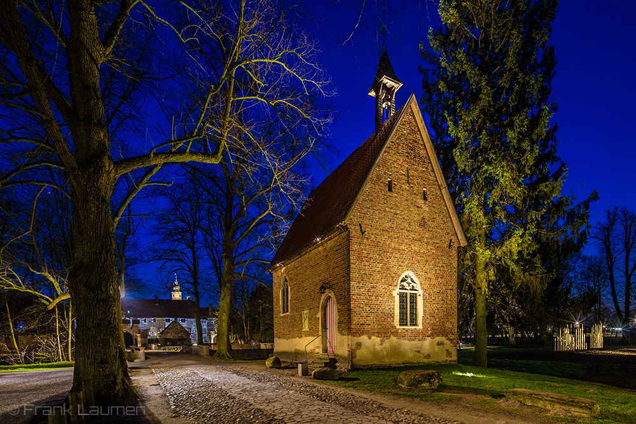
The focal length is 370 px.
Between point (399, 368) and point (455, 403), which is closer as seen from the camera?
point (455, 403)

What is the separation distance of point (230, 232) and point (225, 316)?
4.94 metres

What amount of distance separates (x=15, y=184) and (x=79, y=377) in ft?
15.9

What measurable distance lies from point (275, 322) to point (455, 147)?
1338 cm

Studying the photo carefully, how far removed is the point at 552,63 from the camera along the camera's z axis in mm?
16391

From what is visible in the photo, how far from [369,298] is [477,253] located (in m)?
5.73

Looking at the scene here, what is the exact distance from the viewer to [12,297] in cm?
2484

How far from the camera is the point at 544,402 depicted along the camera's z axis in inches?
265

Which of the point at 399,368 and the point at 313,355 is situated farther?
the point at 313,355

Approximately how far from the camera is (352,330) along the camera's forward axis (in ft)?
41.5

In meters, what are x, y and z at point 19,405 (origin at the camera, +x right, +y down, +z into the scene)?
(-6.59, 4.28, 8.21)

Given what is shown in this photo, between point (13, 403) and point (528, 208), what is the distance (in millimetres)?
18353

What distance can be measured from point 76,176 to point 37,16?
3123mm

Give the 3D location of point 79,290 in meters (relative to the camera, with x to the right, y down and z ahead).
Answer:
(-4.89, 1.60, 7.62)

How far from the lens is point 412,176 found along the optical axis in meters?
15.2

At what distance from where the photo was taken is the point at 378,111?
58.2 ft

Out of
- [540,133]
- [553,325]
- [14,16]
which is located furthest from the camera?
[553,325]

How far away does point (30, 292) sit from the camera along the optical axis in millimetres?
15297

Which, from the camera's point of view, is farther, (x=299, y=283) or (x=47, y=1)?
(x=299, y=283)

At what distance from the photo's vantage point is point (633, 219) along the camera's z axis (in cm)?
3853

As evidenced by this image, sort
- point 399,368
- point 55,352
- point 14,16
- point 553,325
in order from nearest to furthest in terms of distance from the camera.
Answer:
point 14,16, point 399,368, point 55,352, point 553,325

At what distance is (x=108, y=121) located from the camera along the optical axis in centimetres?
1114

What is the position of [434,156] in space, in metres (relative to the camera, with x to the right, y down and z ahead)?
(4.90, -2.36, 15.71)
